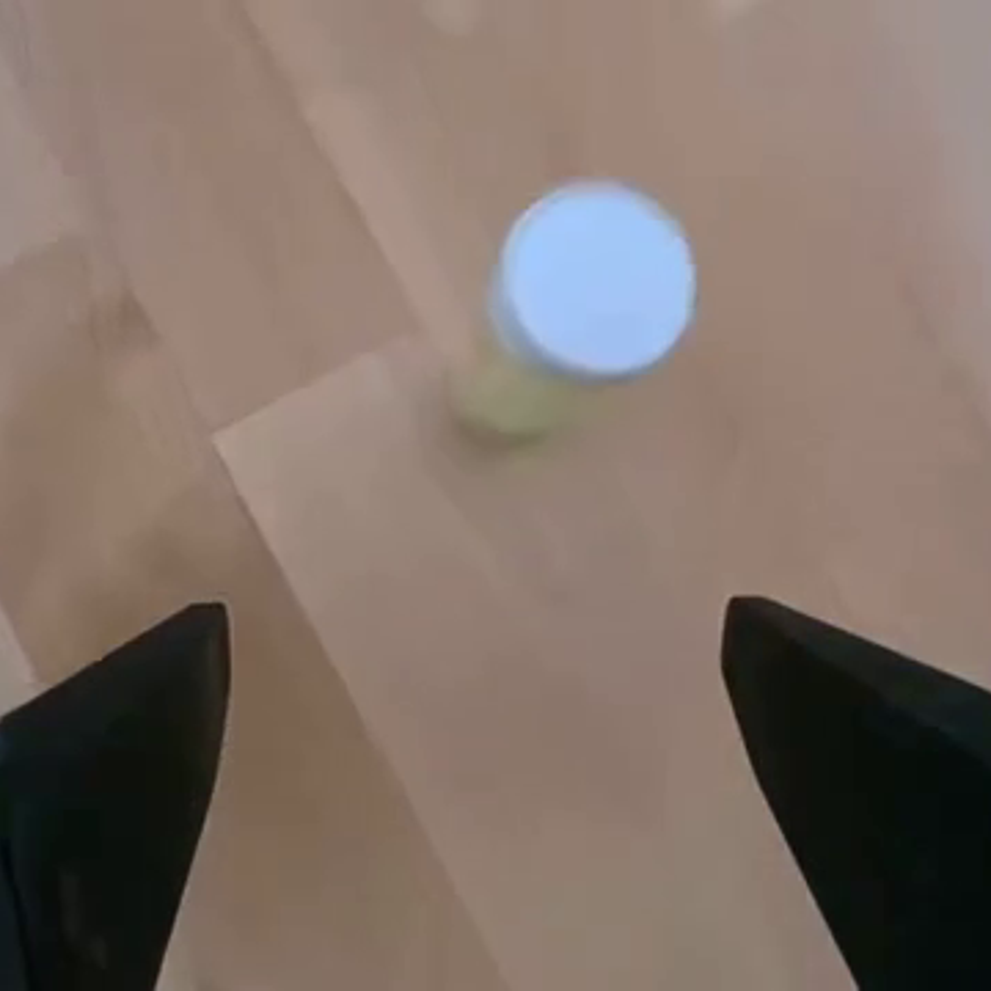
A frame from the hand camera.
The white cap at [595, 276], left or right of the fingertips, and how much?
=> Right by 0.015 m
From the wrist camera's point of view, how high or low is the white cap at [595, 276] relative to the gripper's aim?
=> Up by 0.041 m
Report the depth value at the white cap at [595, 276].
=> 0.122 m
